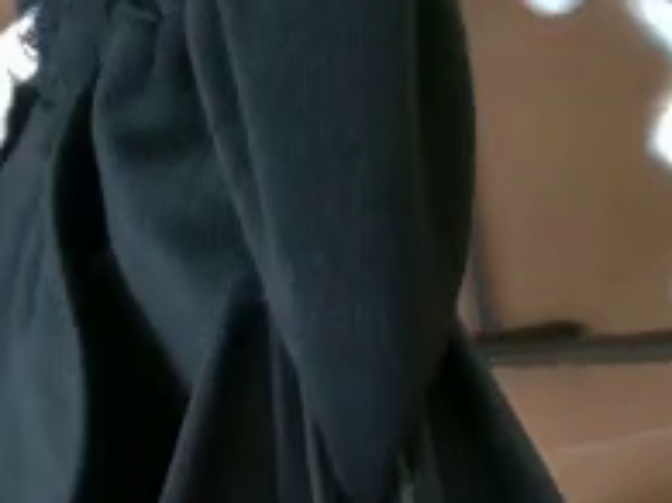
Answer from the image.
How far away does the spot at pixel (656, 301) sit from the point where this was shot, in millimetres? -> 1335
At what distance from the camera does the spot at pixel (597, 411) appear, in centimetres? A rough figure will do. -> 131
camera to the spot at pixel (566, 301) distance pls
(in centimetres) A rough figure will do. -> 131
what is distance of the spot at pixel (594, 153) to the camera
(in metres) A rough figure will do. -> 1.33
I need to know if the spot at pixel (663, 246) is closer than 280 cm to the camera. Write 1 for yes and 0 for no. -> 1
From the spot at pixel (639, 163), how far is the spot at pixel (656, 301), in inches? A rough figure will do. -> 6
